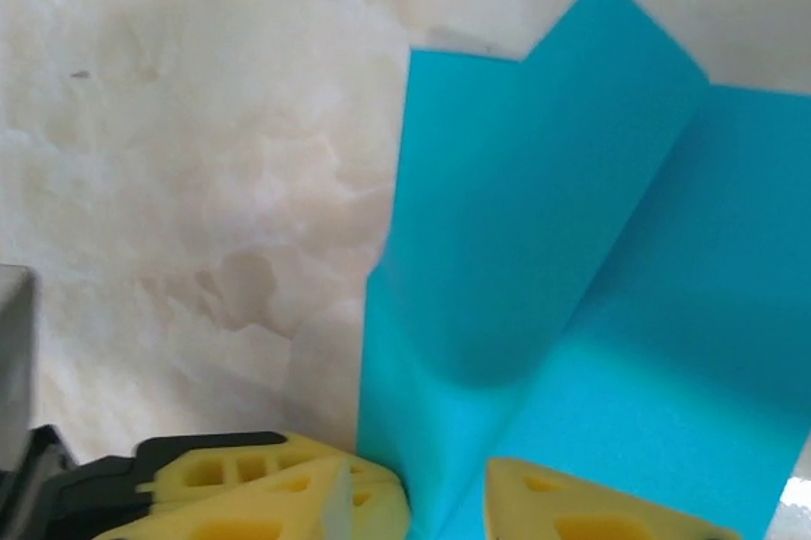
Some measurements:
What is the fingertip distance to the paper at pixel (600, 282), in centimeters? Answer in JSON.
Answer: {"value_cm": 5.2}
